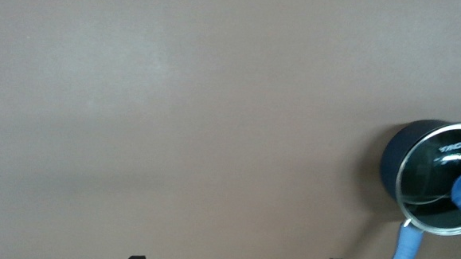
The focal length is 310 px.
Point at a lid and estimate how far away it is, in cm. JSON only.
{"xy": [457, 180], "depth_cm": 40.5}
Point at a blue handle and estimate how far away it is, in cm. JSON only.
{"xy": [409, 237], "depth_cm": 48.1}
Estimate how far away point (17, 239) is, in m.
0.584
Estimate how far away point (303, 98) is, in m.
0.511
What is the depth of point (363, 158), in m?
0.534
